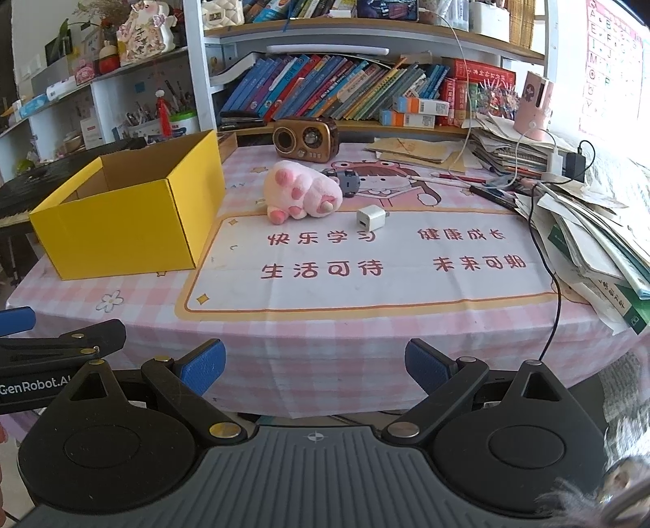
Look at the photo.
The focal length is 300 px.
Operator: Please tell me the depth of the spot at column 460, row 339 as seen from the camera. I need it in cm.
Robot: 26.2 cm
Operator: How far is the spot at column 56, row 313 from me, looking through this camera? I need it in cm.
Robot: 29.1 cm
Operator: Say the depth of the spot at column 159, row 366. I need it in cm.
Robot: 8.2 cm
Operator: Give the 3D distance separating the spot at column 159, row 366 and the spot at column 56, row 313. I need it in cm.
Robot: 36.1 cm
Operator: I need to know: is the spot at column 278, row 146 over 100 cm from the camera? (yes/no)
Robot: no
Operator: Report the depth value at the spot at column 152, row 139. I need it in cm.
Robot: 82.1 cm
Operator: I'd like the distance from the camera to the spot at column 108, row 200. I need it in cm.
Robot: 27.2 cm
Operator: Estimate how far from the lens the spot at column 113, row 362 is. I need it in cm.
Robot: 32.8 cm
